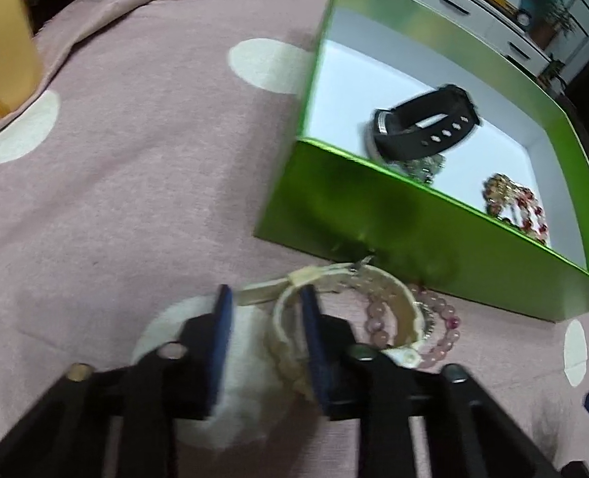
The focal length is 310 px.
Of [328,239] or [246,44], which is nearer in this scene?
[328,239]

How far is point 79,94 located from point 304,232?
0.166 meters

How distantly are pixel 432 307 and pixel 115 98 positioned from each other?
22.6 cm

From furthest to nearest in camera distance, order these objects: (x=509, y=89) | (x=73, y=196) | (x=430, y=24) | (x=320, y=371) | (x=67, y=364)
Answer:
(x=509, y=89)
(x=430, y=24)
(x=73, y=196)
(x=67, y=364)
(x=320, y=371)

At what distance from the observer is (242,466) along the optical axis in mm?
107

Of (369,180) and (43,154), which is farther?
(43,154)

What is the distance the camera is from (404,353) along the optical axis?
0.367 feet

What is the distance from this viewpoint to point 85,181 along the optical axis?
5.17 inches

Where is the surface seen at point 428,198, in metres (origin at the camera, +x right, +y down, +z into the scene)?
(0.044, -0.013, 0.095)

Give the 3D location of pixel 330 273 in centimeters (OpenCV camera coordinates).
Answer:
(1.6, 1.5, 13.4)

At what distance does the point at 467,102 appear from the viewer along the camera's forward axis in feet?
0.453

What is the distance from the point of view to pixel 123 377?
7.1cm

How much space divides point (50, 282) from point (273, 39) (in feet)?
0.774

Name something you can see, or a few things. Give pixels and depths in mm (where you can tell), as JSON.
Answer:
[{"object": "chunky band", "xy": [367, 288]}, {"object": "black strap watch", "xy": [427, 126], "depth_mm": 145}, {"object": "pale pink bead bracelet", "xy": [437, 323]}, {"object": "red-and-gold bead bracelet", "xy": [518, 207]}]

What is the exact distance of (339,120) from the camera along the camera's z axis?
0.643 ft

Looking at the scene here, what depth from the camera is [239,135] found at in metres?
0.169

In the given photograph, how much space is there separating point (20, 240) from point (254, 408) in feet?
0.451

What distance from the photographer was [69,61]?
0.153m
